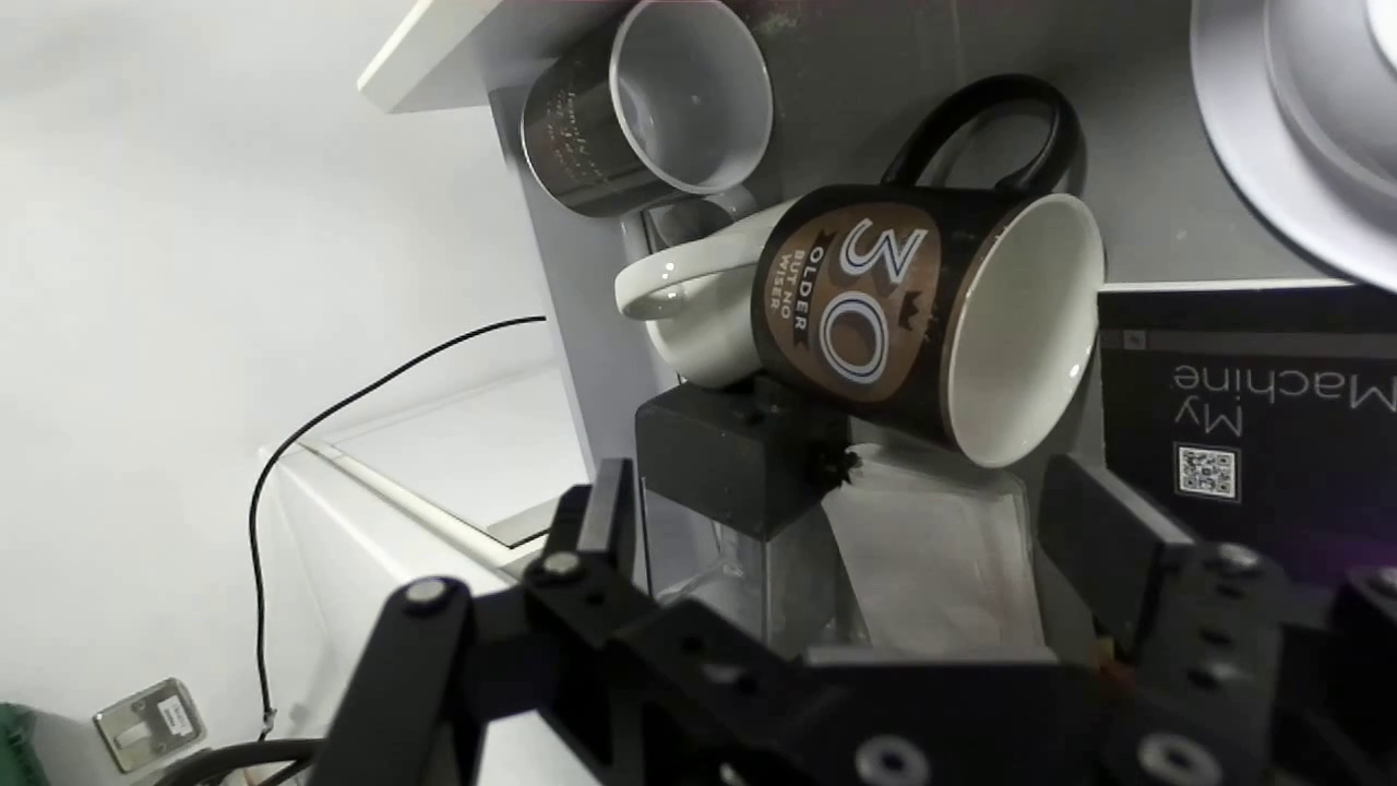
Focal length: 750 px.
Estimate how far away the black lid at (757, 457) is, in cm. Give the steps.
True span ≈ 10.1 cm
Edges: (644, 404), (828, 490)
Span in pixels = √((828 − 644)² + (490 − 404)²) = 203 px
Depth = focal length × true span ÷ span in pixels = 750 × 10.1 ÷ 203 = 37.3 cm
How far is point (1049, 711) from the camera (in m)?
0.08
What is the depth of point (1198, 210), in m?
0.23
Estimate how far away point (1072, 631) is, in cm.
30.8
